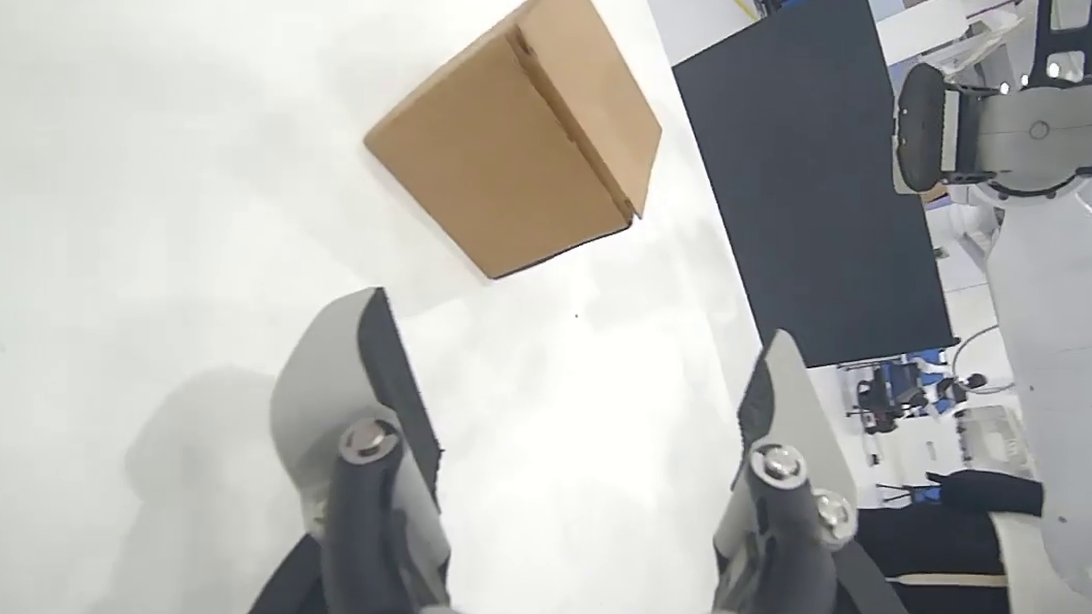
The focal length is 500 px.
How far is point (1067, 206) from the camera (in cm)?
30.8
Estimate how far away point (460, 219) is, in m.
0.217
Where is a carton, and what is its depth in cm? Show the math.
Location: (523, 135)
Edge pixels: (462, 50), (609, 236)
Apparent size = sqrt((609 - 462)**2 + (236 - 50)**2) = 237 px
True size ~ 8.5 cm
Depth = focal length * true size / apparent size = 500 * 8.5 / 237 = 17.9 cm
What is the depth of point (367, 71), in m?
0.213
